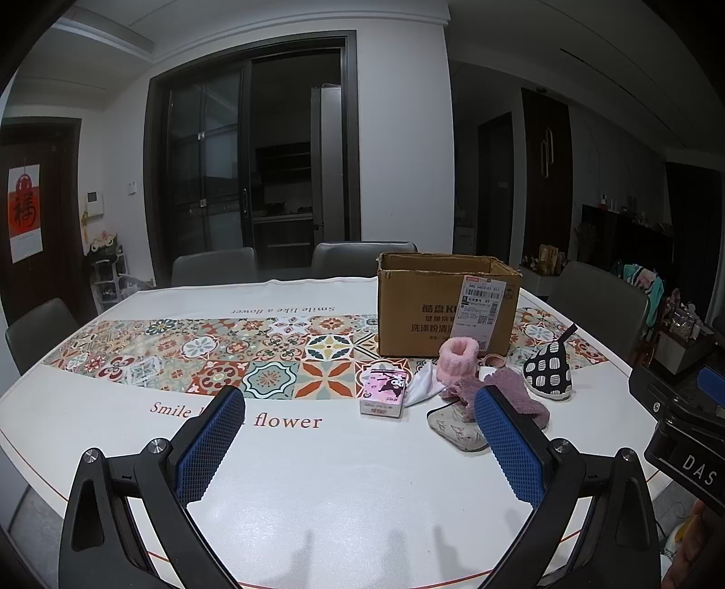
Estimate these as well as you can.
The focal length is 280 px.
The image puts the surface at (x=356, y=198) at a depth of 1.57m.
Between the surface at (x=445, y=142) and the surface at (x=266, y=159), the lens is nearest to the surface at (x=445, y=142).
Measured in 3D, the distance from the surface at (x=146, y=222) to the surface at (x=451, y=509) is 2.26m.
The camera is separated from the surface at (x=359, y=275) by 0.94m.
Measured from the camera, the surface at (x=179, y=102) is 1.29m away.
